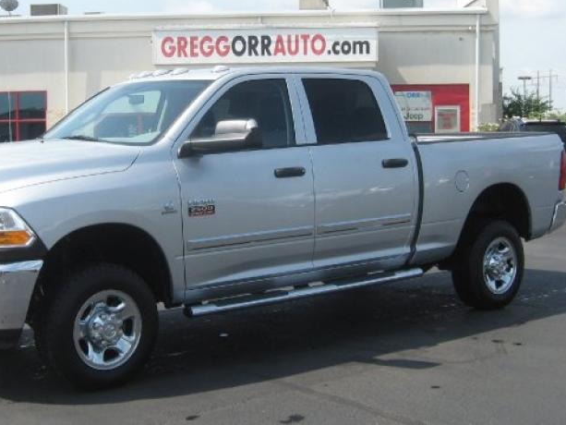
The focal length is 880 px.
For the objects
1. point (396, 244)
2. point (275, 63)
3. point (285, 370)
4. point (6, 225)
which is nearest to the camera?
point (6, 225)

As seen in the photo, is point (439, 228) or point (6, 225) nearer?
point (6, 225)

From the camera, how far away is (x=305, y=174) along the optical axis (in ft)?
21.0

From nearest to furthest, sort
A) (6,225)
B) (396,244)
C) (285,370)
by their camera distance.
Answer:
1. (6,225)
2. (285,370)
3. (396,244)

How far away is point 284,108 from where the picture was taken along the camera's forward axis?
6583 millimetres

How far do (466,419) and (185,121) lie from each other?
2622 millimetres

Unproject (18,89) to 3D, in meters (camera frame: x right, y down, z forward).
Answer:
(-9.39, -4.37, 30.78)

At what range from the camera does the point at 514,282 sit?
26.7 ft

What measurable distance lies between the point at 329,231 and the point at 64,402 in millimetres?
2320

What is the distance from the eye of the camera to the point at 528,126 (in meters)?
24.0

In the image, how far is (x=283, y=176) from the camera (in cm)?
628

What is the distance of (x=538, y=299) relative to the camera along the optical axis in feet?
28.0

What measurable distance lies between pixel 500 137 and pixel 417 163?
4.42 feet

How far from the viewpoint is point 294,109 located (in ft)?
21.7

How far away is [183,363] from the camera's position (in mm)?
6220

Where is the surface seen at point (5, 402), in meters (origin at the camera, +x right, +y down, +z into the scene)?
(-1.68, 1.15, 5.29)

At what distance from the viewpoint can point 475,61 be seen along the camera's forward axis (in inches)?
1190

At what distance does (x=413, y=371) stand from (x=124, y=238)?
6.97 ft

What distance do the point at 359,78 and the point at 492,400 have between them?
9.50ft

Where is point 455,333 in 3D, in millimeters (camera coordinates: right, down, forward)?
(1375, 961, 7181)

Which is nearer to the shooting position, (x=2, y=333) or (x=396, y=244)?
(x=2, y=333)

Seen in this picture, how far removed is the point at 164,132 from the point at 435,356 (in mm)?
2505

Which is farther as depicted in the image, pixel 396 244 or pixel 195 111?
pixel 396 244
